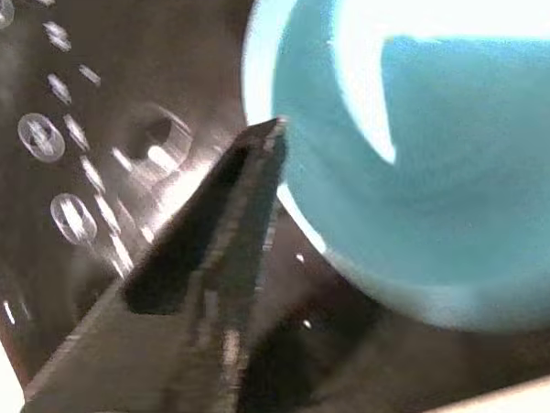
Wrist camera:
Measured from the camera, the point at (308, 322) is 250 mm away.
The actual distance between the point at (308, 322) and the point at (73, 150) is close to 115 mm.
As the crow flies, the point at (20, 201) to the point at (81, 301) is 48 mm.
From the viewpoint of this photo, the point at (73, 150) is 251 mm away.
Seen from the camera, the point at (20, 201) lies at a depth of 265 mm.
